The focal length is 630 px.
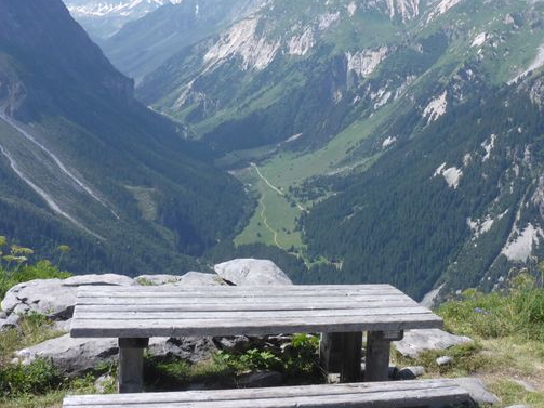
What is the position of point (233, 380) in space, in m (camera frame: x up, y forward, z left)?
(-2.83, 10.43, 0.60)

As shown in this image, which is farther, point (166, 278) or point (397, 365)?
point (166, 278)

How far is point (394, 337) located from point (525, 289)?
24.2ft

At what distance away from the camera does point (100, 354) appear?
35.5ft

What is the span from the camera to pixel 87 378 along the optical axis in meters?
10.6

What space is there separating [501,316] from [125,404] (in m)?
9.68

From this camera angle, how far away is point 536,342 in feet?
43.0

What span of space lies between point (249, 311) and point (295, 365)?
9.12 ft

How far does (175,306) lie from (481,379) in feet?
19.1

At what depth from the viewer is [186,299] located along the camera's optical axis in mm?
9334

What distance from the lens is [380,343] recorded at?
30.5 ft

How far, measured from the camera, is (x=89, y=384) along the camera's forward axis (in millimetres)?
10458

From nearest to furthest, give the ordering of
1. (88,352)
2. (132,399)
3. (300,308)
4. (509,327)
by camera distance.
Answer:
(132,399) < (300,308) < (88,352) < (509,327)

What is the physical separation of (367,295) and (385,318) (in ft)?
4.24

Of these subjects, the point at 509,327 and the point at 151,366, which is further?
the point at 509,327

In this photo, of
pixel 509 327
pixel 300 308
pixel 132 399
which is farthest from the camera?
pixel 509 327

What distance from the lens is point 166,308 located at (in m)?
8.76

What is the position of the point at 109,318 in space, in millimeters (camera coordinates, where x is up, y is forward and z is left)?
(-1423, 8162, 2007)

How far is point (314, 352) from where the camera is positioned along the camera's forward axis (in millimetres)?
11428

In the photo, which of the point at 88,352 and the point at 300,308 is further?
the point at 88,352

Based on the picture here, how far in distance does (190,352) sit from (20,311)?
13.1 ft

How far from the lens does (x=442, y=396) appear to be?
25.9 ft

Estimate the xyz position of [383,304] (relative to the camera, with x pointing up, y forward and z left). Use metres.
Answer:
(-1.52, 9.54, -1.70)
